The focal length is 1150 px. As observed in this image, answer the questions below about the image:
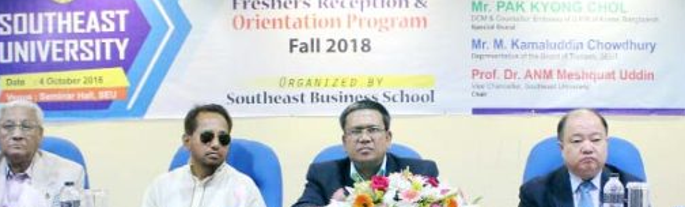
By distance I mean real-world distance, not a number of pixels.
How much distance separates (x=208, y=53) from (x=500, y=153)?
1.35m

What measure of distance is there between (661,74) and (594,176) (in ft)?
5.54

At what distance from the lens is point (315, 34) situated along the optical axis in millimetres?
5019

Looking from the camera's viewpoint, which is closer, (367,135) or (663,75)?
(367,135)

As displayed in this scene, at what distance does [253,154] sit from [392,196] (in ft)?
4.25

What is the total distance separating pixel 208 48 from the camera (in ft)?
16.6

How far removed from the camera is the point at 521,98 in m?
4.98

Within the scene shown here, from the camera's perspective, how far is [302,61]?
16.5ft

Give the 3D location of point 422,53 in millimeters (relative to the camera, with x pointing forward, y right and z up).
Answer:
(4993, 346, 216)

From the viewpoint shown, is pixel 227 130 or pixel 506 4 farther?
pixel 506 4

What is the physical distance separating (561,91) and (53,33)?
224 cm

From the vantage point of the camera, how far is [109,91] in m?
5.10

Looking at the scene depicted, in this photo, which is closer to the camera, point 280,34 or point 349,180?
point 349,180

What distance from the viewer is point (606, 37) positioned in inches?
195

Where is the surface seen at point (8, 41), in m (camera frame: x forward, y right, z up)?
(5.15, -1.46, 0.27)

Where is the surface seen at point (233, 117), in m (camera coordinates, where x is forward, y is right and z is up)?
(5.07, -0.48, -0.06)

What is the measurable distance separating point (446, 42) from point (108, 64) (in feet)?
4.86

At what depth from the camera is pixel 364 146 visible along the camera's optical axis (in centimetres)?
368

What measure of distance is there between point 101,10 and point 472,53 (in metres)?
1.64

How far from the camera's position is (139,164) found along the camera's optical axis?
16.9 ft

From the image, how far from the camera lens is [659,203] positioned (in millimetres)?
5038
